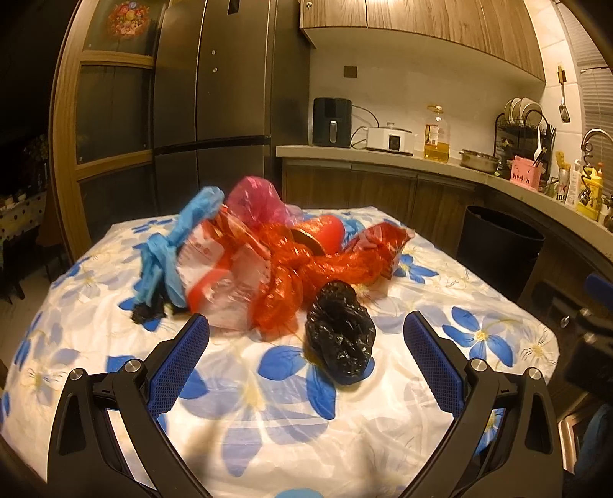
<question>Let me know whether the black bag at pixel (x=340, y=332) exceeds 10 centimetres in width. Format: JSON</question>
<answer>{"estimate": false}</answer>
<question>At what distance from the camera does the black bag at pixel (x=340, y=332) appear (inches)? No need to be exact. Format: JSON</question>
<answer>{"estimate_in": 8}</answer>
